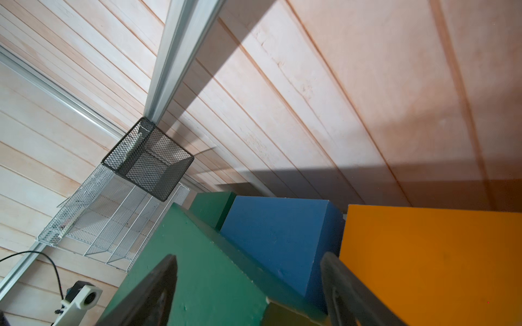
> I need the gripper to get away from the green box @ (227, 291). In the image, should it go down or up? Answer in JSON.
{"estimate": "up"}
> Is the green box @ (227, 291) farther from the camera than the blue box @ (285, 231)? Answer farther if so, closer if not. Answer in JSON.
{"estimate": "closer"}
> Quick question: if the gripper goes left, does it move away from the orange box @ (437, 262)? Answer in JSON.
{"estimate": true}
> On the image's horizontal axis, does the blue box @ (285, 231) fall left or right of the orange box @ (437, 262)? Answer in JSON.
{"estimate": "left"}
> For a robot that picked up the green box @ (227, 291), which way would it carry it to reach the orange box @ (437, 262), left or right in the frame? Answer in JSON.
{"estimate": "right"}
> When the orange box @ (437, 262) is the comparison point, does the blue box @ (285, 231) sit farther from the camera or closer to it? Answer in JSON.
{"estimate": "farther"}
